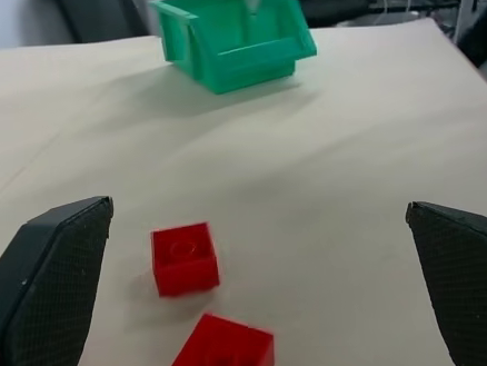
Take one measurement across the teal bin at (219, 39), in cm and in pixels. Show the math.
Physical size: about 18.7 cm
Opposite edges: (164, 52), (304, 20)
Apparent size = sqrt((304 - 164)^2 + (52 - 20)^2) = 144 px
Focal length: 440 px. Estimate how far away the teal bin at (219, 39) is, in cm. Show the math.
Distance = focal length * physical size / apparent size = 440 * 18.7 / 144 = 57.1 cm
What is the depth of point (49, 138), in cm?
44.1
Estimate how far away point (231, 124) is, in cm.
43.1
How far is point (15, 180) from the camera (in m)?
0.372
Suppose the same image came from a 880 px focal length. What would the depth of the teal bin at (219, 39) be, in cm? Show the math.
Distance = focal length * physical size / apparent size = 880 * 18.7 / 144 = 114.3 cm
